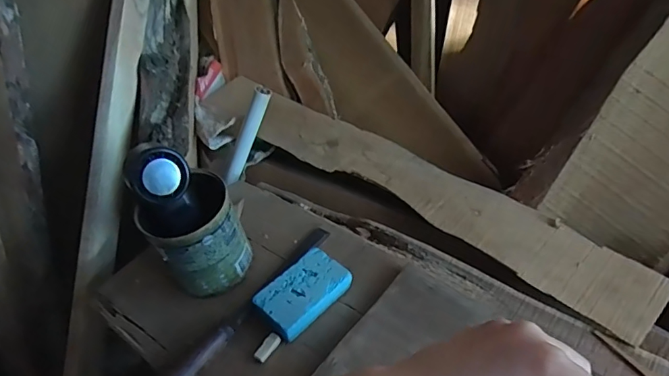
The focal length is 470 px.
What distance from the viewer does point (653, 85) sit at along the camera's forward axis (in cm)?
50.7

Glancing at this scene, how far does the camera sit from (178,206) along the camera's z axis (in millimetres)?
495

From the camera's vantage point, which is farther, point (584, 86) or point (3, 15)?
point (3, 15)

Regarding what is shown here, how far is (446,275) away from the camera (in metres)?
0.54

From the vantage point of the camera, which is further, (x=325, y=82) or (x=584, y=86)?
(x=325, y=82)

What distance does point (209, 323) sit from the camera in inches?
19.24

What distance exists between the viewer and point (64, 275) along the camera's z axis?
720 millimetres

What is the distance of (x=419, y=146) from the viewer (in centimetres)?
68.3

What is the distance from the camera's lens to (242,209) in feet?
2.11

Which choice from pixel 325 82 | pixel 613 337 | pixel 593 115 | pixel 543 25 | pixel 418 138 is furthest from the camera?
pixel 325 82

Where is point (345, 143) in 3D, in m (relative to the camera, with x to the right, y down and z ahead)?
(0.014, -0.063, 0.706)

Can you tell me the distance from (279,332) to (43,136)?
19.49 inches

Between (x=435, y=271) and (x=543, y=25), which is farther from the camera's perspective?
(x=543, y=25)

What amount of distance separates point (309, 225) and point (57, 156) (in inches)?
16.57

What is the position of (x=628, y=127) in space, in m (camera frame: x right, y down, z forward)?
(0.311, -0.061, 0.522)

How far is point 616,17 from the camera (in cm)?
53.6

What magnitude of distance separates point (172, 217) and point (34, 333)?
421 millimetres

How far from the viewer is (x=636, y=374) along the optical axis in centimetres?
43.7

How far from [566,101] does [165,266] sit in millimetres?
510

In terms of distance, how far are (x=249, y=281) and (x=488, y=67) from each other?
43.6cm

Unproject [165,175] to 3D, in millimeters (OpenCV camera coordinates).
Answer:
(-168, -11, 466)

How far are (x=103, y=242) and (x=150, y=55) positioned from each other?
0.28 m

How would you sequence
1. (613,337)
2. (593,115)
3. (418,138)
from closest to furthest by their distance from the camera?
(613,337) → (593,115) → (418,138)
